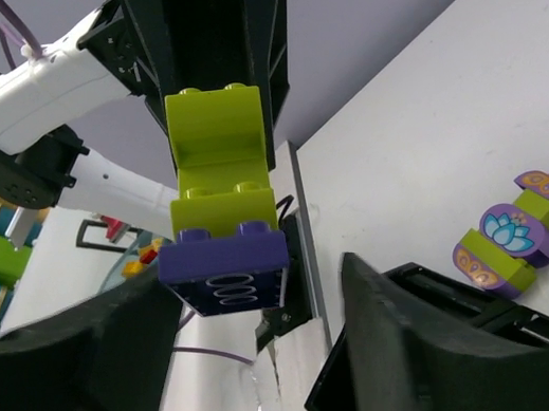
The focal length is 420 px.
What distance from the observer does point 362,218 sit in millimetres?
574

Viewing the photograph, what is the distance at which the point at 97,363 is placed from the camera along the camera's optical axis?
75 millimetres

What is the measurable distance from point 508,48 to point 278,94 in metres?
0.424

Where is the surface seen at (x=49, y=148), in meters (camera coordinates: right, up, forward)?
(-0.234, 0.059, 0.432)

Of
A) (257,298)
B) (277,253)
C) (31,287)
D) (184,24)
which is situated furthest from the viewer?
(31,287)

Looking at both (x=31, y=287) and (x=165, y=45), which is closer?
(x=165, y=45)

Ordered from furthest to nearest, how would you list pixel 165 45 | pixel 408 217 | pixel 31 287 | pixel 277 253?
pixel 31 287
pixel 408 217
pixel 165 45
pixel 277 253

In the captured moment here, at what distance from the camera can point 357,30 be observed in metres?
0.698

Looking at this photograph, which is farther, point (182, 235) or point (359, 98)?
point (359, 98)

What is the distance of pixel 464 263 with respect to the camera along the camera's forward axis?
1.275 feet

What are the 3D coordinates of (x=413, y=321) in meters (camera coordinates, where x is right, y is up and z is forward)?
(0.028, -0.023, 0.082)

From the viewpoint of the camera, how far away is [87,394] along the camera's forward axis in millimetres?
71

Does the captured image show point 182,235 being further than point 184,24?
No

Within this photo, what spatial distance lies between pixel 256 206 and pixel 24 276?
8.903 ft

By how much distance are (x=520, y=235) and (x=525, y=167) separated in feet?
0.311

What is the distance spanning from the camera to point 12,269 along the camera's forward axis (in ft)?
7.377

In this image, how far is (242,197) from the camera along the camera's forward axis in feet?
0.398

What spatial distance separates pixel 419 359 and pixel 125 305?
0.063 metres

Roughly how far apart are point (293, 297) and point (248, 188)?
493 millimetres

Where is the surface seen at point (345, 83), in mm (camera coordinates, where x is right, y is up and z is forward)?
(131, 224, 765)

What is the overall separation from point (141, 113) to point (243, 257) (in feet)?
2.397

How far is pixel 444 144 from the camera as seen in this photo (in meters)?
0.516

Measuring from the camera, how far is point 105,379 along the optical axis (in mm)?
78
